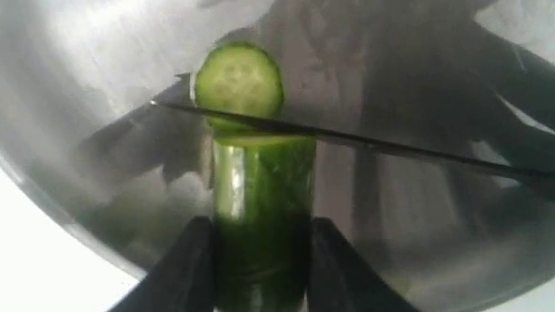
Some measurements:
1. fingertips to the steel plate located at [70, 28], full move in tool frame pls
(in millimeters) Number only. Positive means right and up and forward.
[-52, 53, 27]
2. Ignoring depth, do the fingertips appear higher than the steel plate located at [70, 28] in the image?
no
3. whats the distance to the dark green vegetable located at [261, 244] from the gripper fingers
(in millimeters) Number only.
19
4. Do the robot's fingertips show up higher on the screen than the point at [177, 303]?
yes
